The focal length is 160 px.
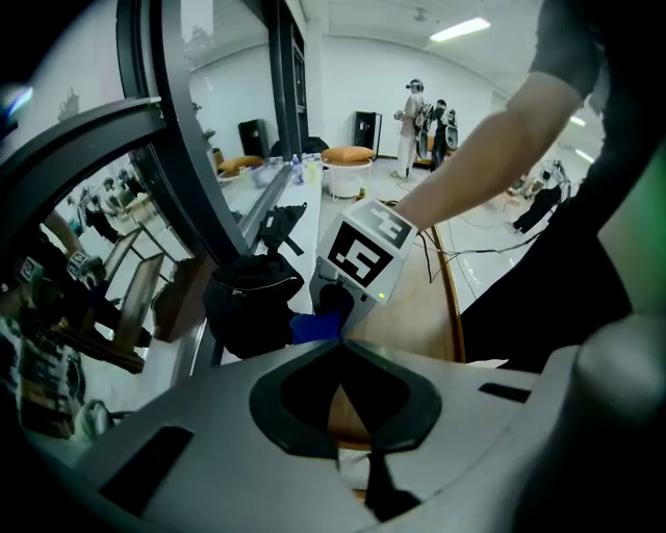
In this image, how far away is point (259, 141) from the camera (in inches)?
104.54

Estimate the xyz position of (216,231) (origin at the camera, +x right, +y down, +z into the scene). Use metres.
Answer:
(-0.415, -0.115, 0.460)

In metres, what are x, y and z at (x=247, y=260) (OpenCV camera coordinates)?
(-0.328, -0.015, 0.528)

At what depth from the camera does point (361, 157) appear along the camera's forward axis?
1598 mm

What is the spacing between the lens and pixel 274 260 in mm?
673

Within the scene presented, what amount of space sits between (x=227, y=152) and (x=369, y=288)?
455.5cm

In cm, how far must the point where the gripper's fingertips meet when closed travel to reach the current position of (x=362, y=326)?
18.3

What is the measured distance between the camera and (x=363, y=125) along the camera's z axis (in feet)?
8.255

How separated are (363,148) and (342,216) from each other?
2.070m

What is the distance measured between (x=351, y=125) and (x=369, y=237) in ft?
12.003

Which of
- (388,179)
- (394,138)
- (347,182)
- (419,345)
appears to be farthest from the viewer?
(394,138)

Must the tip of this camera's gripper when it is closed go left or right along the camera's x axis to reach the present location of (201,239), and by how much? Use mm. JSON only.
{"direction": "left", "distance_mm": 515}

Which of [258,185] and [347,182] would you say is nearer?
[258,185]

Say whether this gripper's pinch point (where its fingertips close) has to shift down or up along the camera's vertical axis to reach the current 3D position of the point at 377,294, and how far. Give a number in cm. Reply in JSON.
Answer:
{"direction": "up", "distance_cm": 2.5}

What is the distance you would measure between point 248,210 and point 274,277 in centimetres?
66.2

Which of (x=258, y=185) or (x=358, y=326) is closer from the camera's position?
(x=358, y=326)

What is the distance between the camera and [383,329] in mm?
276

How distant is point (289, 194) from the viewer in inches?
46.84

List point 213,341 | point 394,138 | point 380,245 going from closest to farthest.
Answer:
point 380,245 < point 213,341 < point 394,138

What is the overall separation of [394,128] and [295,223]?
3.497m

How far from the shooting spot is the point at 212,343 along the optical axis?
0.428 m

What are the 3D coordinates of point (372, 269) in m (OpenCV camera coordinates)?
(0.031, 0.004, 0.136)

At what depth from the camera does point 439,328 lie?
27.7 centimetres

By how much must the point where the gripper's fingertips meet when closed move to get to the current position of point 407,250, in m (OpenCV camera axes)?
(0.048, -0.065, 0.010)

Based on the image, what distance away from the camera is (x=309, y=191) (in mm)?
1230

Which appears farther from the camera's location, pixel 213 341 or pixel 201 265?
pixel 201 265

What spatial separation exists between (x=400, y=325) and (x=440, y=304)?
116 millimetres
